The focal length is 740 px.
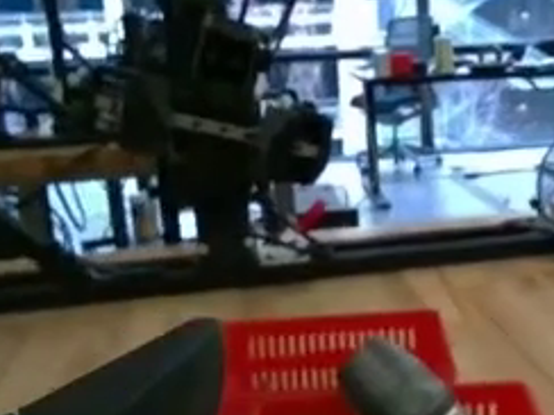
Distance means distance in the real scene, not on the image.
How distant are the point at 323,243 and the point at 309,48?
3.328m

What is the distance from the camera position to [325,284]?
758 mm

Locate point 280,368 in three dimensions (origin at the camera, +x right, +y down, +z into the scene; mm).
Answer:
(4, 111, 514)

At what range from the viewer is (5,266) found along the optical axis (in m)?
0.813

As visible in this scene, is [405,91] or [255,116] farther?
[405,91]

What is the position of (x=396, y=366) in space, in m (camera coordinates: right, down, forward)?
(0.059, 0.079, 0.362)

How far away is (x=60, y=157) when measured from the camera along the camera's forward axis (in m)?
1.672

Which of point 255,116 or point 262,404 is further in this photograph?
point 255,116

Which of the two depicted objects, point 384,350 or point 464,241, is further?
point 464,241

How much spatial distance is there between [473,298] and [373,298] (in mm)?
95

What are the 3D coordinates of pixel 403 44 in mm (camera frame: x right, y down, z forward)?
(691, -888, 4009)

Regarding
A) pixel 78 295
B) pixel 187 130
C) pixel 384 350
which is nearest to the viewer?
pixel 384 350

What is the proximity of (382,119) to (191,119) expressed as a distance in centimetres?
343.5

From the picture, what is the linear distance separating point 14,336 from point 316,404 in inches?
15.00

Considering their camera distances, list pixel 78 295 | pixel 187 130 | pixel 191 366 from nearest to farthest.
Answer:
1. pixel 191 366
2. pixel 187 130
3. pixel 78 295

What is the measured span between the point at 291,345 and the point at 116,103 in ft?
0.741

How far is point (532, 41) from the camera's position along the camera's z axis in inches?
158.03

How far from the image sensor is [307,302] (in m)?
0.710

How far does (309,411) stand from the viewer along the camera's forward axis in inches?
15.71

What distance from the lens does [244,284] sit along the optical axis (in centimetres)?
75.8

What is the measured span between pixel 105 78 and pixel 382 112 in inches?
136.04

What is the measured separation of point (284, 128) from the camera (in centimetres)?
59.7

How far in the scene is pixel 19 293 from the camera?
2.456 feet
